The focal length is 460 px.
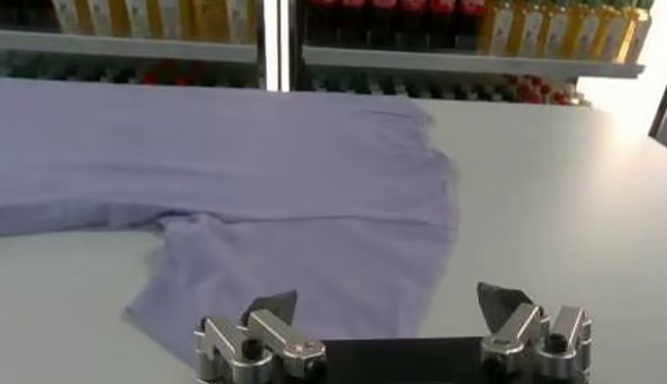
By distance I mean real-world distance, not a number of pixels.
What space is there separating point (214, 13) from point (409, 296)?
3.171 feet

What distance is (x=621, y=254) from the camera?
33.3 cm

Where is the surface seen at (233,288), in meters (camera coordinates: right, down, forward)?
(-0.061, 0.059, 0.291)

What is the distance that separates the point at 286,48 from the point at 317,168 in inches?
24.88

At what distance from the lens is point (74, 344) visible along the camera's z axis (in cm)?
25.8

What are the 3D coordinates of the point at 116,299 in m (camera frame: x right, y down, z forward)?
(-0.128, 0.064, 0.287)

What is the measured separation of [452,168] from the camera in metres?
0.447

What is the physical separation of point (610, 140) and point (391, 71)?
89.2 centimetres

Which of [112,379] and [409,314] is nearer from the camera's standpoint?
[112,379]

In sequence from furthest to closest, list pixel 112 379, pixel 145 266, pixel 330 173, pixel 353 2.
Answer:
pixel 353 2 > pixel 330 173 > pixel 145 266 > pixel 112 379

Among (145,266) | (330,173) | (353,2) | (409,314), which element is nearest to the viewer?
(409,314)

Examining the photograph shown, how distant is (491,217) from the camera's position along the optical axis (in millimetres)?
374

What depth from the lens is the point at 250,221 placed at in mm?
355

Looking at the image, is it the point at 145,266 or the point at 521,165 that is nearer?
the point at 145,266

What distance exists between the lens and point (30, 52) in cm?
132.0

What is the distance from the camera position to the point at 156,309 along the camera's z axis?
0.278 meters

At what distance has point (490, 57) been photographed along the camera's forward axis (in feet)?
3.609

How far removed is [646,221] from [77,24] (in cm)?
115.1

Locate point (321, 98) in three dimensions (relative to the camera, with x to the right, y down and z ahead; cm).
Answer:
(-1.3, -11.8, 59.2)

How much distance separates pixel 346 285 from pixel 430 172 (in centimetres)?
18.3

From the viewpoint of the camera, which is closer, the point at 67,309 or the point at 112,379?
the point at 112,379

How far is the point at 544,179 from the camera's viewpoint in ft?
1.426

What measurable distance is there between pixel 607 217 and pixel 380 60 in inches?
31.57
